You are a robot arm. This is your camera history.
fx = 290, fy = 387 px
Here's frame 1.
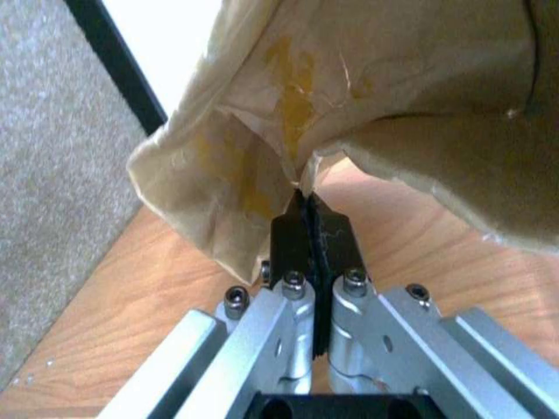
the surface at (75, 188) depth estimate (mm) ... 380
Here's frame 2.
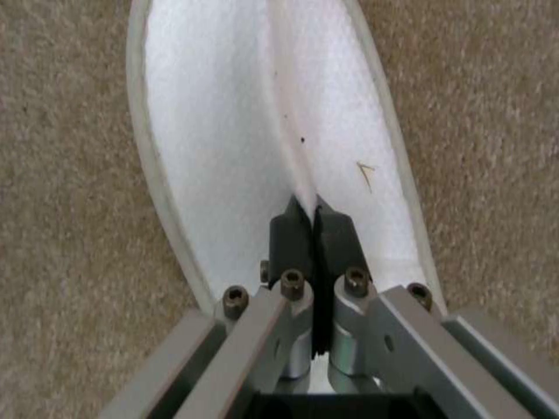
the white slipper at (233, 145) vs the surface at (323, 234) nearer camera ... surface at (323, 234)
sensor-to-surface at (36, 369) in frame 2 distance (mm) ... 138
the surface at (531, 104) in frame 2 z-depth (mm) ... 147
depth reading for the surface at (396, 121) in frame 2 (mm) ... 142
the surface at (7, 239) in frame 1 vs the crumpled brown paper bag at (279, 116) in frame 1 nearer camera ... crumpled brown paper bag at (279, 116) in frame 1
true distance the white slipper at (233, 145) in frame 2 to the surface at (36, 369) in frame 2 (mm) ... 126
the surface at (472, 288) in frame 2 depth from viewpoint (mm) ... 148
